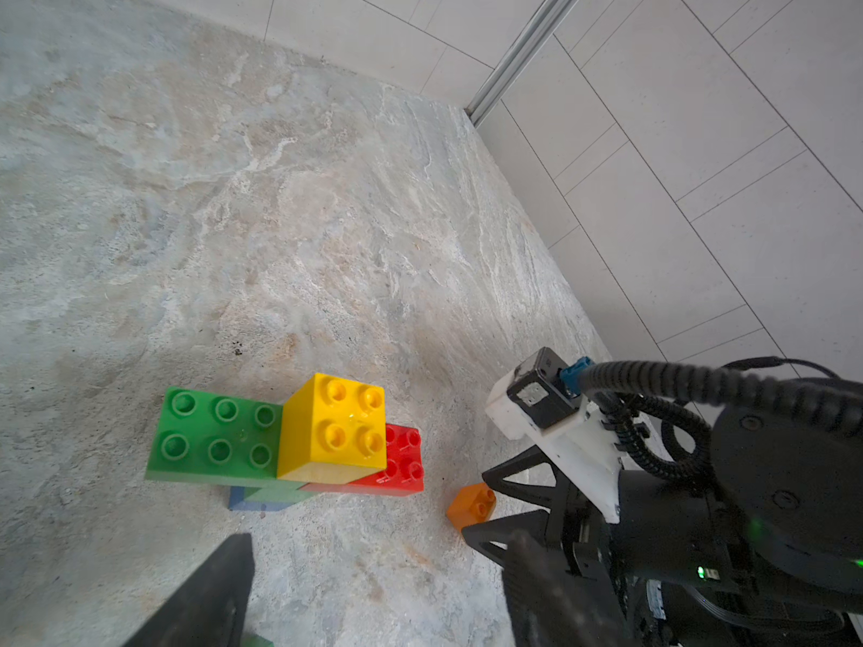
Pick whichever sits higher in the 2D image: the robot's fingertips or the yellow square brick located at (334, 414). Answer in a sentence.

The yellow square brick located at (334, 414) is higher in the 2D image.

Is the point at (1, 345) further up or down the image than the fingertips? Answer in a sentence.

The point at (1, 345) is further up in the image.

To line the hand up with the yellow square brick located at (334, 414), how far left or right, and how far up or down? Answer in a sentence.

The planar move that aligns the end effector with the yellow square brick located at (334, 414) is 0.016 meters to the left and 0.006 meters up.

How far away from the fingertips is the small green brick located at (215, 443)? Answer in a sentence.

The straight-line distance between the gripper tips and the small green brick located at (215, 443) is 0.077 meters.

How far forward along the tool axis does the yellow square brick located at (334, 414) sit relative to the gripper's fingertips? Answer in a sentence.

Looking down the gripper's axis, the fingertips are behind the yellow square brick located at (334, 414) by 0.044 meters.

